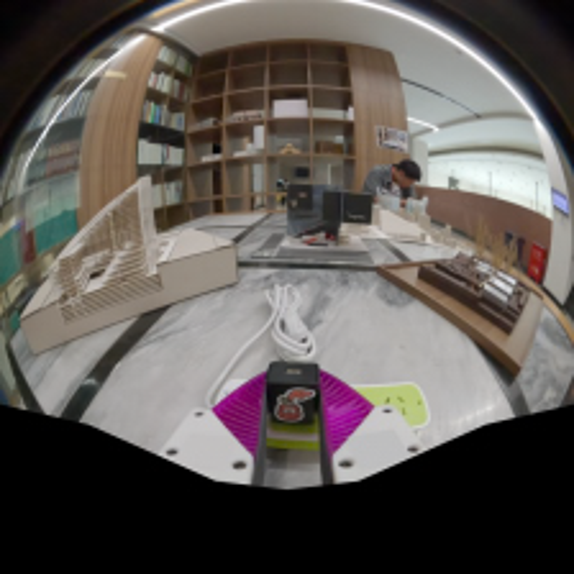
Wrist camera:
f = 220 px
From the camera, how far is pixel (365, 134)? About 210.9cm.
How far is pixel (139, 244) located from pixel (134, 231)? They're about 2.5cm apart.
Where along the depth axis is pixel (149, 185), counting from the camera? It's roughly 37.7cm from the lens.
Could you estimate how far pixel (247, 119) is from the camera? It's 226.7cm away.
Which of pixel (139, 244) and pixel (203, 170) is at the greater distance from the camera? I'd go with pixel (203, 170).
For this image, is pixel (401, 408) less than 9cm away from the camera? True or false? False
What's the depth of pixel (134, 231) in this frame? I'd estimate 30.9cm.
